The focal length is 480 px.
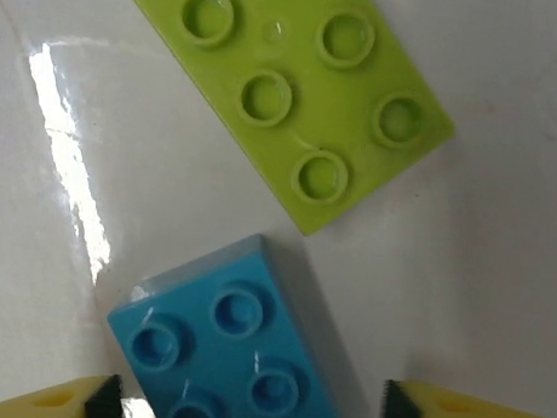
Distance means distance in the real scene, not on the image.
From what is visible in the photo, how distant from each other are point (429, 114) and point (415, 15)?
2.7 centimetres

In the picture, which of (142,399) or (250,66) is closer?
(250,66)

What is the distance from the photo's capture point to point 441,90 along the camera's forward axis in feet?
0.330

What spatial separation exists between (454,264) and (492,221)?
1.2 cm

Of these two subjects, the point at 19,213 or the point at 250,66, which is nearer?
the point at 250,66

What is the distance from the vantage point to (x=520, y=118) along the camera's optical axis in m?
0.102

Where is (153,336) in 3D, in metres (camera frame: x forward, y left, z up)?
(0.086, 0.023, -0.024)

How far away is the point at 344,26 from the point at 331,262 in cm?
4.8

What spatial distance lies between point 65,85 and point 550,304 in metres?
0.115

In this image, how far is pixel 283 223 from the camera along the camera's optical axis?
0.338 feet

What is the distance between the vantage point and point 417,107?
8.1 centimetres

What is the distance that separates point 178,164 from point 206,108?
0.043ft

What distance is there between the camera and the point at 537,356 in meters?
0.108

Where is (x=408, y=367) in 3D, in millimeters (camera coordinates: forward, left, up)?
(108, -29, -36)

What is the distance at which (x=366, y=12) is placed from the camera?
8.1cm

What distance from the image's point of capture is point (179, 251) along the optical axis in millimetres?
104

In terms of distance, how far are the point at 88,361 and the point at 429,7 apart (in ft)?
0.348

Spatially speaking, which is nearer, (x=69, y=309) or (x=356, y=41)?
(x=356, y=41)

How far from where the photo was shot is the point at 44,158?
101mm

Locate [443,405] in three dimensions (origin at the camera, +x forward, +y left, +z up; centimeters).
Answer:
(7.9, -2.7, -3.3)

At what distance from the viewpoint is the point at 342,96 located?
0.082m
